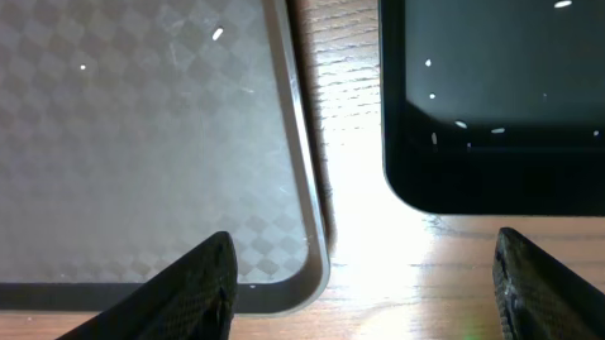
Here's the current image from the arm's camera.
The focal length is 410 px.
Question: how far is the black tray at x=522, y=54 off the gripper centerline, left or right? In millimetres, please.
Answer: right: 75 mm

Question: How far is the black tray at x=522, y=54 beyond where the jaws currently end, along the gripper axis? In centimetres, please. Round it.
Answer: 11 cm

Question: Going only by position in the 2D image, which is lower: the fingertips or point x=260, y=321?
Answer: point x=260, y=321

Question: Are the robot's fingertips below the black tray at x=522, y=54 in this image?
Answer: yes

